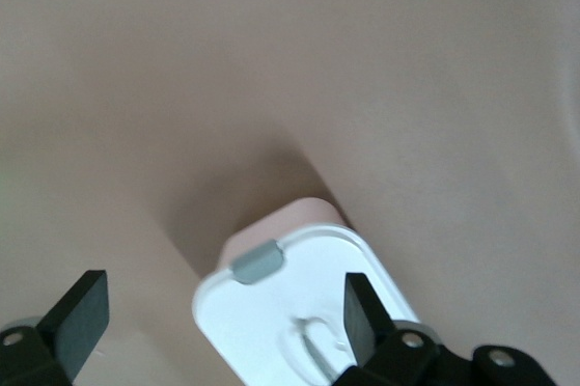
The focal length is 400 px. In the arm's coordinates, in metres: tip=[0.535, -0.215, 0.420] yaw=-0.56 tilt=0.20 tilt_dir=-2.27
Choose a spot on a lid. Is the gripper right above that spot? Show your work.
Lid: pixel (267, 310)
Going straight down, the gripper lands at: (251, 102)
Error right in the image ≈ 0.018 m
Error up in the image ≈ -0.231 m
Image right, in the arm's axes = (cos(yaw), sin(yaw)) = (cos(-0.56), sin(-0.56)) = (0.847, -0.531)
Image up, in the arm's axes = (-sin(yaw), cos(yaw)) = (0.531, 0.847)
Move = error right * image right + error up * image up = 0.018 * (0.847, -0.531) + (-0.231) * (0.531, 0.847) = (-0.107, -0.205) m
New position = tip + move = (0.535, -0.215) + (-0.107, -0.205) = (0.428, -0.420) m
Distance to move = sqrt((-0.107)^2 + (-0.205)^2) = 0.231 m
Lined up (within 0.02 m)? 0.231 >= 0.02, so no
